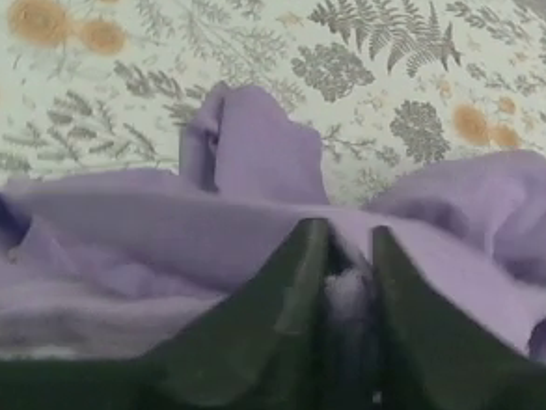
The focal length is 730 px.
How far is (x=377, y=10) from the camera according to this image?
630 mm

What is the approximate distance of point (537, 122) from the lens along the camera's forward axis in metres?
0.668

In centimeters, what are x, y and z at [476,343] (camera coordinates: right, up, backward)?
(2.4, -1.6, -8.4)

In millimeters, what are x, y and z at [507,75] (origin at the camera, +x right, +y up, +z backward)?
(225, 124, -674)

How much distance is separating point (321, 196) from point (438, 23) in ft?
0.803

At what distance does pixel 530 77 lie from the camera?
0.688 meters

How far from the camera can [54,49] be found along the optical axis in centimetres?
48.5

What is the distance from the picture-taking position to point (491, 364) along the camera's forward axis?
76mm

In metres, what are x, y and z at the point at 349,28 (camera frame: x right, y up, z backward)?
(0.065, 0.149, -0.606)

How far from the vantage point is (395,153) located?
1.896 ft

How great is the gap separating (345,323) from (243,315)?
2.6 centimetres

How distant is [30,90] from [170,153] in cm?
9.4

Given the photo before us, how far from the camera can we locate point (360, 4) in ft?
2.042

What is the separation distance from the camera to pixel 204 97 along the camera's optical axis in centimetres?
52.0

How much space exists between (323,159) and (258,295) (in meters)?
0.446

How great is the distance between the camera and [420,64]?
62.7 centimetres

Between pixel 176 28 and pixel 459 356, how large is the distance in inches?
18.97
